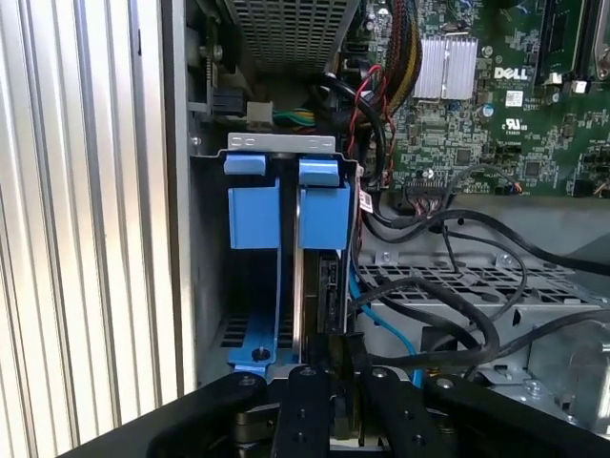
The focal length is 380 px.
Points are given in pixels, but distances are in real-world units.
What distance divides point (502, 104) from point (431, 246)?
12.3 cm

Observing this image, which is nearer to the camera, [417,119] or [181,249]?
[181,249]

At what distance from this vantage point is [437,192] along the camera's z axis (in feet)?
0.975

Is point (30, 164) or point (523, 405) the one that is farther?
point (30, 164)

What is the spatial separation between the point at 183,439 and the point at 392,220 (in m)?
0.242

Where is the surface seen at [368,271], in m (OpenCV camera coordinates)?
(0.051, 0.030, 0.300)

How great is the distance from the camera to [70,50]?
10.95 inches

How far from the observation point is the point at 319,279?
0.562ft

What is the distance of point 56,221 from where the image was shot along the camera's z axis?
0.301 meters

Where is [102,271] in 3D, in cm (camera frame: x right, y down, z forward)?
(-16.8, 3.1, 31.2)

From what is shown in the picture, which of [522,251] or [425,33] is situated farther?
[522,251]

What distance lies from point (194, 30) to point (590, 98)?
305mm

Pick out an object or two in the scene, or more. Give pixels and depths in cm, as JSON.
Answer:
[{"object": "dark grey perforated cage", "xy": [476, 281], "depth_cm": 27.8}, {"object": "dark disk", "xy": [327, 287], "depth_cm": 17.3}]

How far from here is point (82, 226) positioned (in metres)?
0.304

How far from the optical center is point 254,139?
15.4 centimetres

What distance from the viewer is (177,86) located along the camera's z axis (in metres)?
0.135

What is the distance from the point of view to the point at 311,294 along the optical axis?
174mm

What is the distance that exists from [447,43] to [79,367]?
1.303ft
